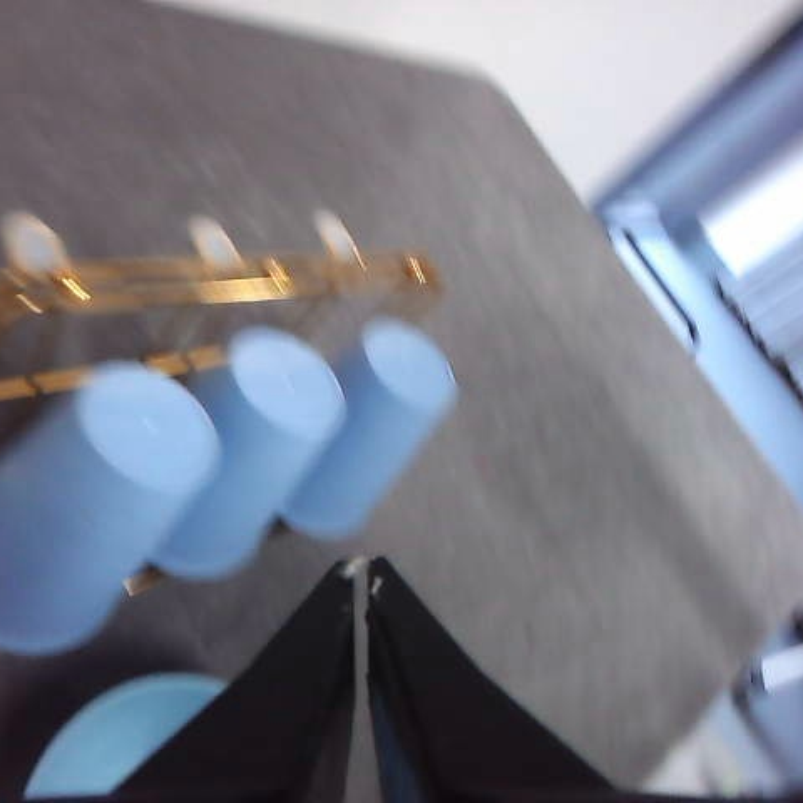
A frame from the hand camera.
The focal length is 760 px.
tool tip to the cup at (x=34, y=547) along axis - 14 centimetres
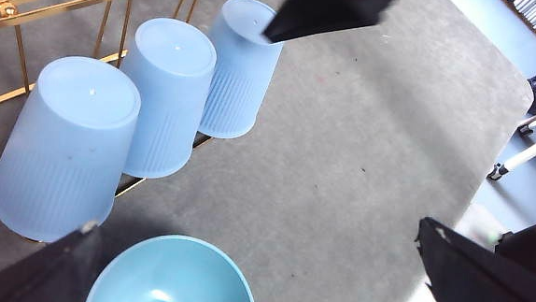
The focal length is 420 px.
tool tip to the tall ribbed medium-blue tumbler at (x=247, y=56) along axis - 23 centimetres
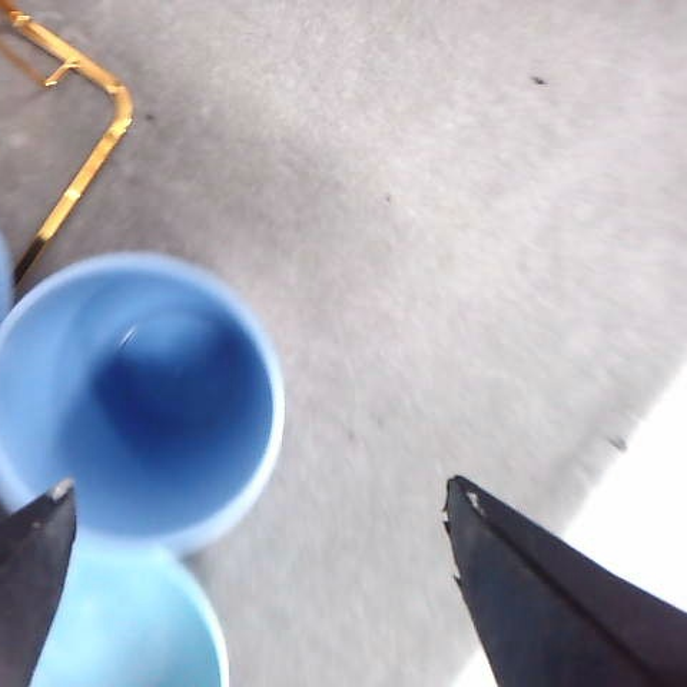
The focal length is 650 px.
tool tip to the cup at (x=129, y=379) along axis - 15 centimetres
